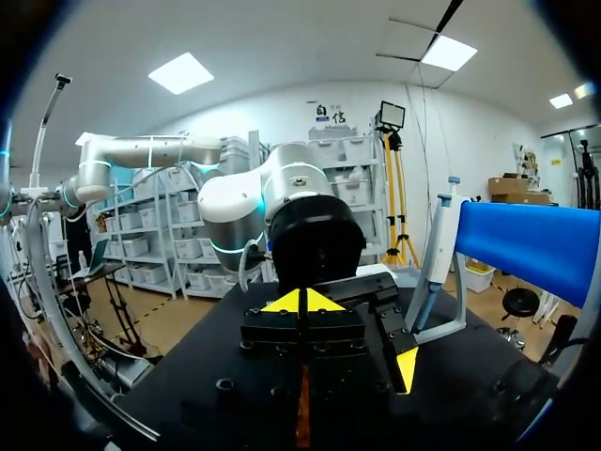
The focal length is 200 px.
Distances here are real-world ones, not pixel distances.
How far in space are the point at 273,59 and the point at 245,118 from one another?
0.917m

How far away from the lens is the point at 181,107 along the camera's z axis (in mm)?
2118

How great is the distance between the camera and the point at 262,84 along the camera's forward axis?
2.081m

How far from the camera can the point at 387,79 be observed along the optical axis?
2.032 meters

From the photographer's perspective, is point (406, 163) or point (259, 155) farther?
point (406, 163)

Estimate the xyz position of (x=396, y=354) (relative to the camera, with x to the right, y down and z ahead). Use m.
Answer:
(0.068, 0.100, 0.110)

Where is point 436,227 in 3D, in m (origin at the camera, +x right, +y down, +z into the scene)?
(0.180, 0.011, 0.228)

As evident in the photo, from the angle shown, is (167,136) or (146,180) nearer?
(167,136)

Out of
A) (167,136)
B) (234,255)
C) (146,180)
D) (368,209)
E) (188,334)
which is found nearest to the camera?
(234,255)

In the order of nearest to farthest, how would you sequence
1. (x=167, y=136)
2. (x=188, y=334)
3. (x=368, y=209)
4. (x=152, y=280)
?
(x=188, y=334), (x=167, y=136), (x=368, y=209), (x=152, y=280)

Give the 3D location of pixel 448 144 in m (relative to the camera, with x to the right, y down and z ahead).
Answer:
(2.028, -1.066, 2.103)

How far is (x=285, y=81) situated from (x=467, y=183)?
2.898 metres

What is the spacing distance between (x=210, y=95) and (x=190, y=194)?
139.9 centimetres

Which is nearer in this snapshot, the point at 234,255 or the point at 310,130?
the point at 234,255

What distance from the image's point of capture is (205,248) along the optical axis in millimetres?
1967

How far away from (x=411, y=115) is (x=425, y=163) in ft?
2.292

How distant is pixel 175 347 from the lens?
1.006ft

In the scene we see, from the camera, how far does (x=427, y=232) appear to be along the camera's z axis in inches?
87.64

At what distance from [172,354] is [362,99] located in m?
2.845

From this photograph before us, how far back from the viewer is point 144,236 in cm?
255.4

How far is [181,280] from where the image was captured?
80.32 inches

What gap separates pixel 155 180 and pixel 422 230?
3411mm

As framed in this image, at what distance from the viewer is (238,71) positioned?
1.717 m
